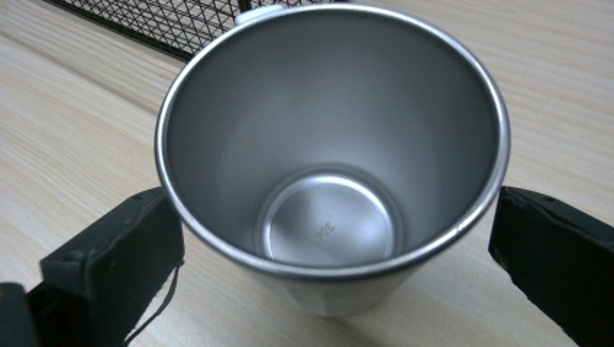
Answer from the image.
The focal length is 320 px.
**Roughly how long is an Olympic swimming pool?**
50 metres

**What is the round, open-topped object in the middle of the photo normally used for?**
It is normally used for holding drinks.

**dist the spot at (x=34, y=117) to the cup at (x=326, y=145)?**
Around 226 millimeters.

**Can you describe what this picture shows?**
It shows a shiny metal cup seen from above on a light wood-grain surface, with dark gripper fingers at both sides and a piece of black mesh behind it.

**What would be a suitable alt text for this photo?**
An empty stainless steel cup on a pale wood-grain surface, with black gripper fingers on either side.

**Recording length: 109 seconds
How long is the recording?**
The recording is 109 seconds long.

